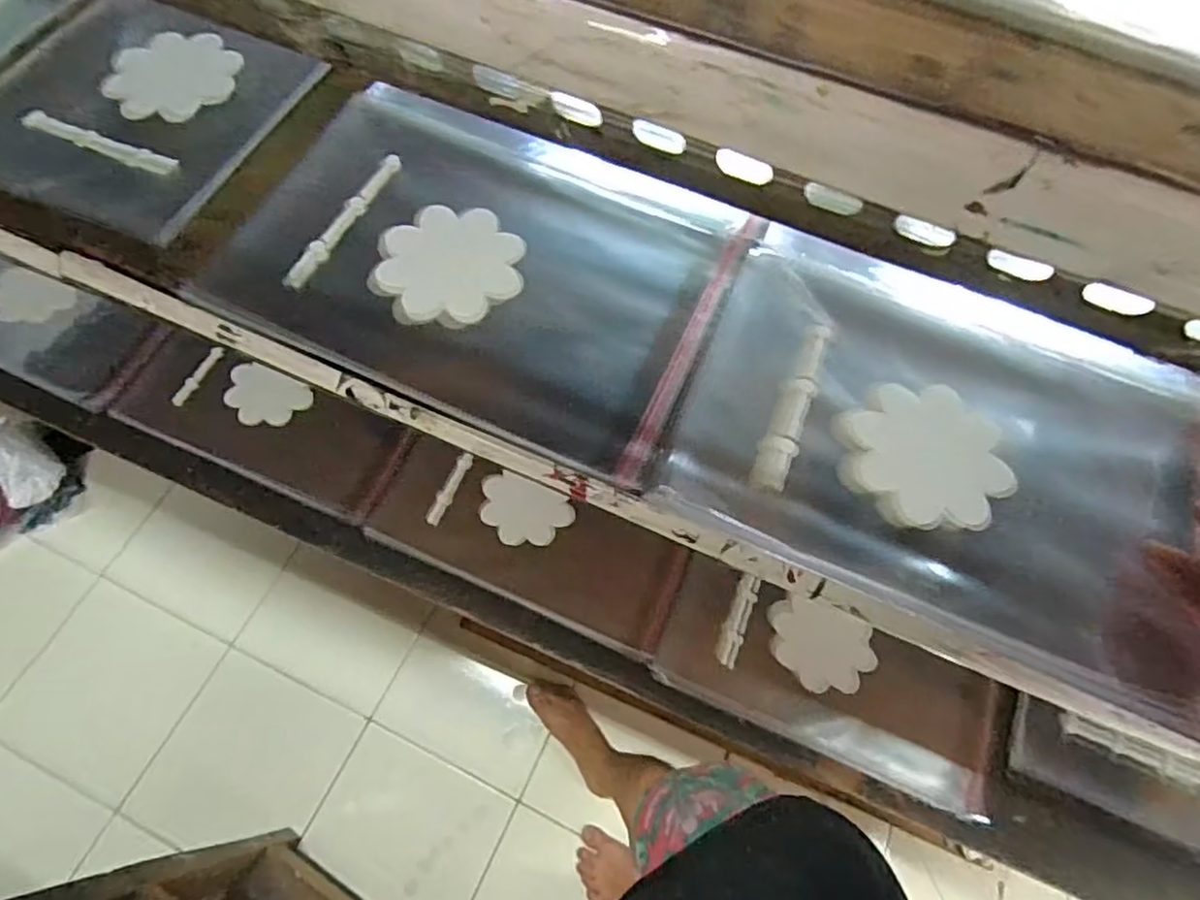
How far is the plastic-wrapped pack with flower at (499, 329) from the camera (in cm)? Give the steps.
Edge pixels: (278, 182), (698, 355)
Real size ≈ 37.6 cm
Size in pixels = √((698 − 278)² + (355 − 182)²) = 454 px
Focal length ≈ 660 px
Depth = focal length × real size ÷ size in pixels = 660 × 37.6 ÷ 454 = 54.7 cm
